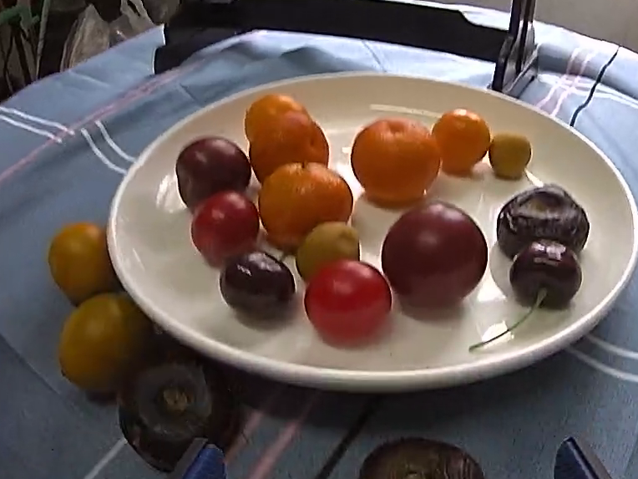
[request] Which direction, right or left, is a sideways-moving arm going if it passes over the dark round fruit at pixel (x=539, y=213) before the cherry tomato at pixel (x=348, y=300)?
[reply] left
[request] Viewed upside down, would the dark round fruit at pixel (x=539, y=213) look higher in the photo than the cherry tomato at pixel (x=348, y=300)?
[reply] no
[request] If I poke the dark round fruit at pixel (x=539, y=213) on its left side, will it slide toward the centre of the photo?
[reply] no
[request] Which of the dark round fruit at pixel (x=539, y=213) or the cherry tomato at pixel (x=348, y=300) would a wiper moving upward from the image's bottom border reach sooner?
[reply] the cherry tomato
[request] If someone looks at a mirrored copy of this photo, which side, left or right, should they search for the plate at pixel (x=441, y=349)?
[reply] left
